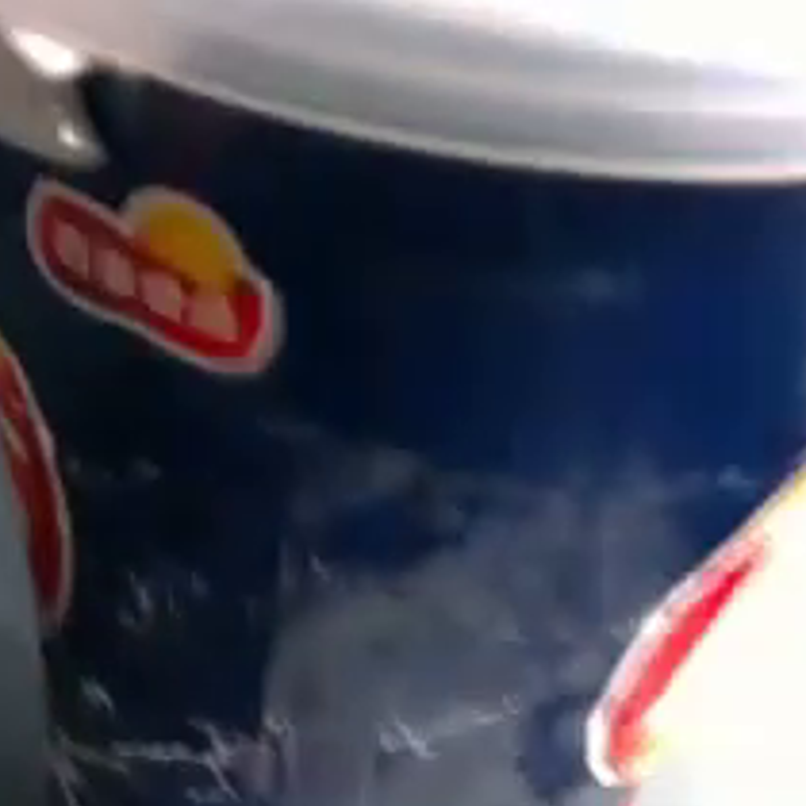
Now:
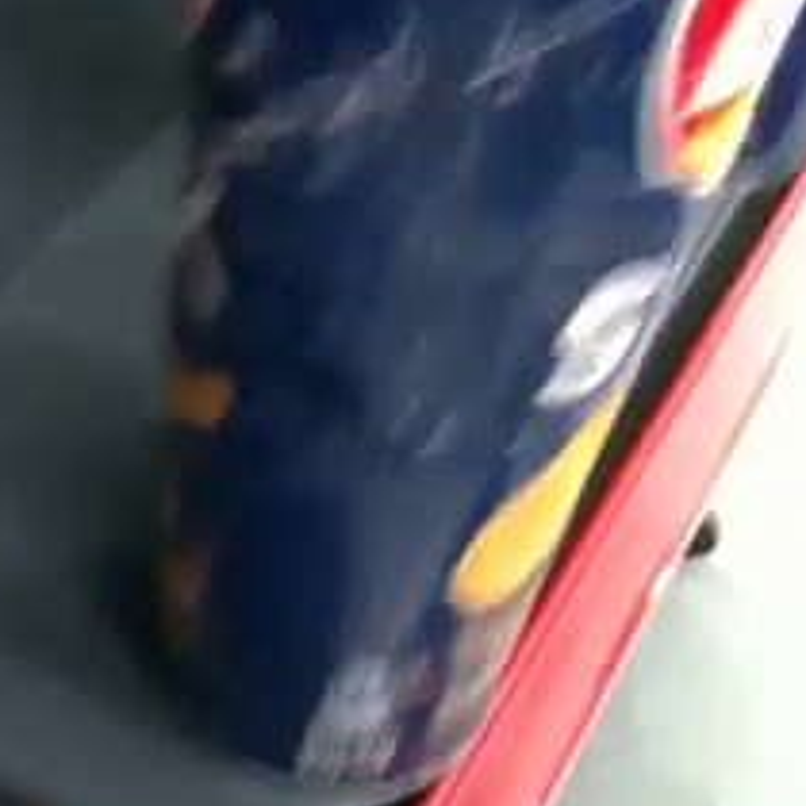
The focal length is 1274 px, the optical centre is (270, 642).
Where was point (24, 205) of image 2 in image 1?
out of view
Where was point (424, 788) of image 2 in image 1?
out of view
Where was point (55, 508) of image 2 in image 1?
out of view
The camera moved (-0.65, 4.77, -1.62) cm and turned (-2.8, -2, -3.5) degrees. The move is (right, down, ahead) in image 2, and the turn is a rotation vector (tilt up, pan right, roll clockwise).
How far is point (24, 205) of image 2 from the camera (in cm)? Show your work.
Same point in image 1: out of view, so can't triangulate
Estimated depth ≈ 30.4 cm
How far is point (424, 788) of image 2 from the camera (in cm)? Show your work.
Same point in image 1: out of view, so can't triangulate
Estimated depth ≈ 23.5 cm
